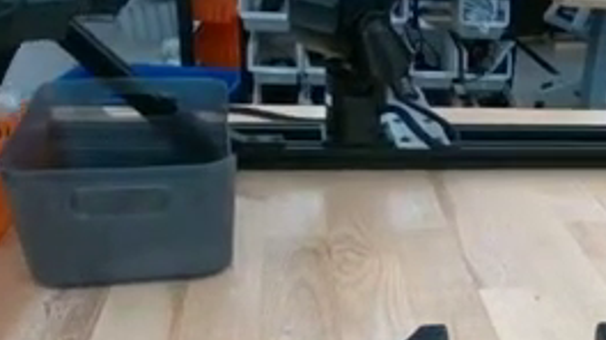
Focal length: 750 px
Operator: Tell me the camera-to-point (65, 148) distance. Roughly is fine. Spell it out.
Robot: two feet
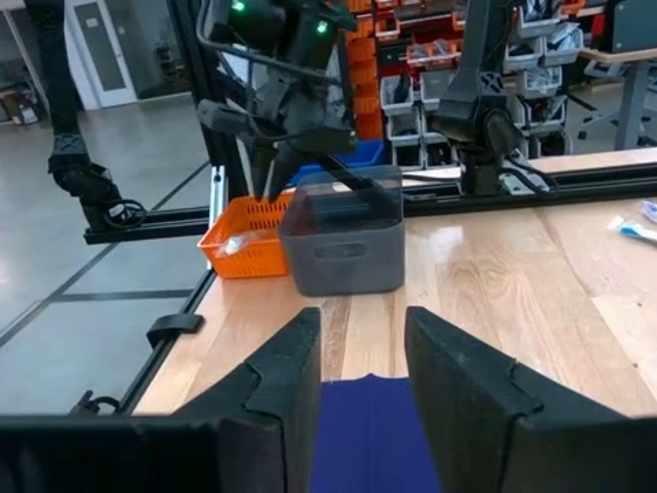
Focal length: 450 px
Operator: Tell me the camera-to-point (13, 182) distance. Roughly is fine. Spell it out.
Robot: fourteen feet
